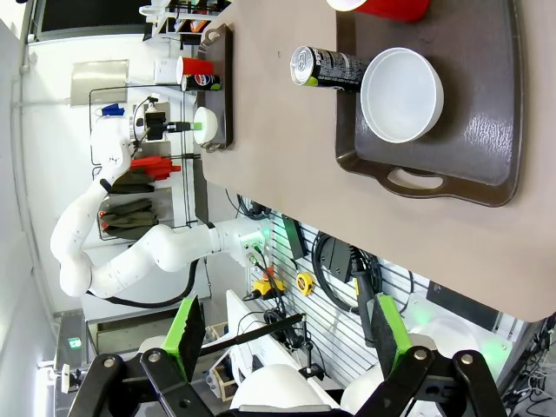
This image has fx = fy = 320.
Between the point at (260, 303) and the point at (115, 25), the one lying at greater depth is the point at (115, 25).
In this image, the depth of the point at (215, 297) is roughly 4.79 metres.
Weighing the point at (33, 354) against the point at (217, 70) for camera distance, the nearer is the point at (217, 70).
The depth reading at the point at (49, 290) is 3.63 metres.
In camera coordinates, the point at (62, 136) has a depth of 3.24 metres.
